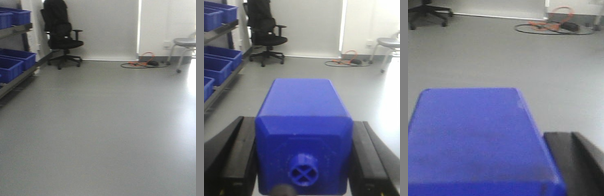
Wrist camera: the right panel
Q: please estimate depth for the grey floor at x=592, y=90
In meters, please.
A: 2.21 meters
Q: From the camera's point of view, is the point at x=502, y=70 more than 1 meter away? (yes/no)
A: yes
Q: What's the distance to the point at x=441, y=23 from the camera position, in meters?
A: 3.36 meters
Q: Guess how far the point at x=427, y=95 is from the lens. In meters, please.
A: 0.12 meters
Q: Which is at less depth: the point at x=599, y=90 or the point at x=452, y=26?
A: the point at x=599, y=90
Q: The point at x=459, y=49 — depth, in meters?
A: 2.73 meters
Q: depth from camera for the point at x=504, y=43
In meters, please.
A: 2.87 meters
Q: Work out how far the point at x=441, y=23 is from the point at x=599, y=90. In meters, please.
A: 1.86 meters
